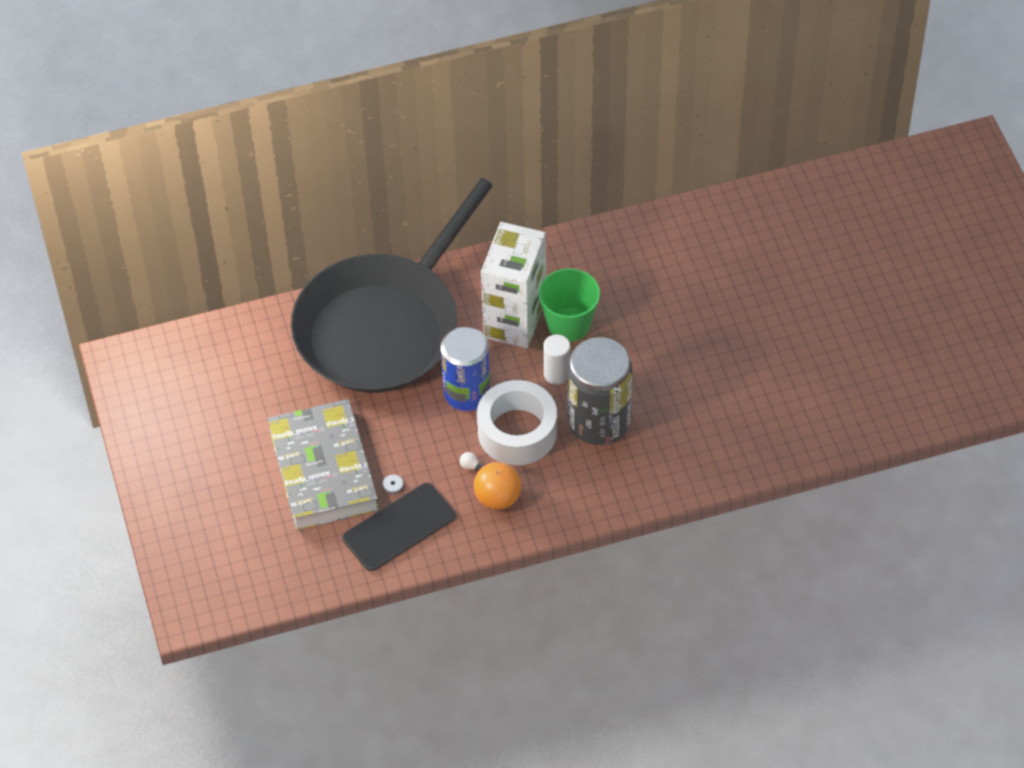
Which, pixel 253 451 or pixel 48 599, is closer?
pixel 253 451

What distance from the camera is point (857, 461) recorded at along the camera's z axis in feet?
12.44

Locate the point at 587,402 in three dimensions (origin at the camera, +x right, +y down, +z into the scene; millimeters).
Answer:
(104, 25, 3725)

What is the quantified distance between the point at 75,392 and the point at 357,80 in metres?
0.89

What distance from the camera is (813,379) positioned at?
387.1 cm

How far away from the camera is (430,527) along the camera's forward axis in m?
3.73

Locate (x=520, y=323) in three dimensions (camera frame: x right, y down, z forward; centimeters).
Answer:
(1.2, -8.6, 386.3)

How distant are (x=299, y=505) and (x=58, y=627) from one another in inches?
31.54

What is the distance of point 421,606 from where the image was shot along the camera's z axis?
4.37 metres

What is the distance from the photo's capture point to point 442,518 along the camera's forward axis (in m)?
3.74

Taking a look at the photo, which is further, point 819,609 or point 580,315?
point 819,609

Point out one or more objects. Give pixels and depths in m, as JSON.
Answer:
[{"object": "pan", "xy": [379, 314], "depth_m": 3.943}]

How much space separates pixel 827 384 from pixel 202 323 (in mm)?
910

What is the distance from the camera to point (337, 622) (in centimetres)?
435.6

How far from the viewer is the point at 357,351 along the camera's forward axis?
390.6 cm

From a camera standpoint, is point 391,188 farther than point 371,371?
Yes

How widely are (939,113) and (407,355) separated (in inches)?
57.66

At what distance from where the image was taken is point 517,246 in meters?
3.81
